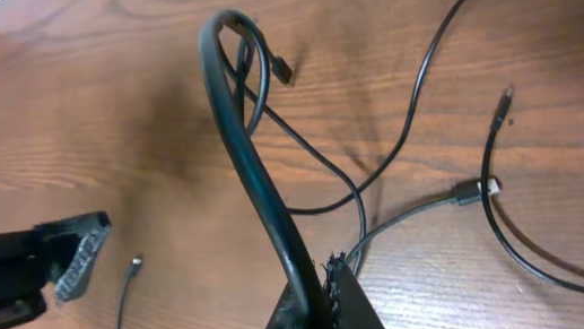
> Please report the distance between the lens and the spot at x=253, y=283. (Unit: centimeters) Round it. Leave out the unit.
36
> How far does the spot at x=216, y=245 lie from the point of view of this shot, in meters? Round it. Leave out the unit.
0.39
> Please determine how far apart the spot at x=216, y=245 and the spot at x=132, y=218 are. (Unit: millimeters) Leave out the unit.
136
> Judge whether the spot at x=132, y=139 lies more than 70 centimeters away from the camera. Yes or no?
no
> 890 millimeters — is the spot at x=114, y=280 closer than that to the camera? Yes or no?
yes
